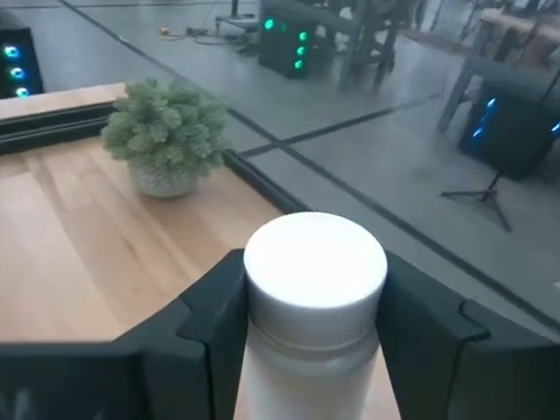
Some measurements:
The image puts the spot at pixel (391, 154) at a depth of 266 cm.
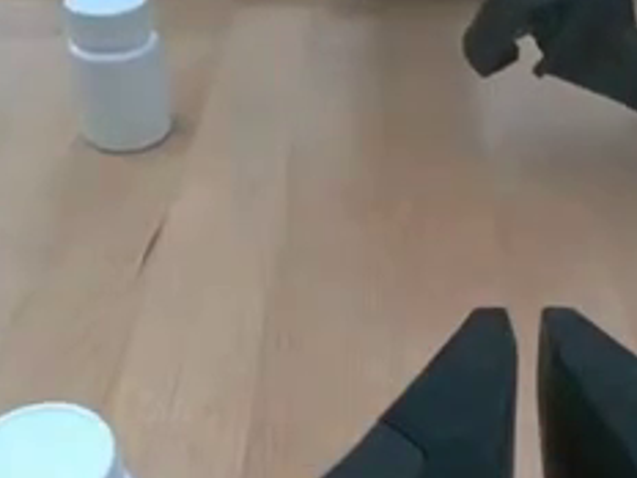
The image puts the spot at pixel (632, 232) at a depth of 38 cm.
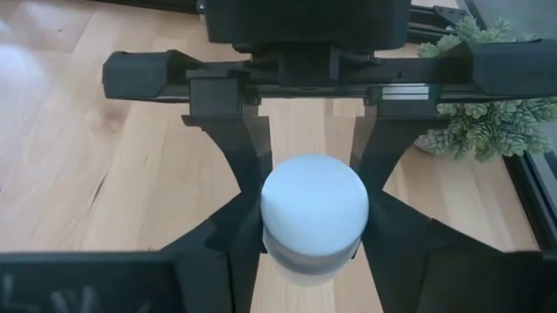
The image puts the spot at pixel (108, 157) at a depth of 30 cm.
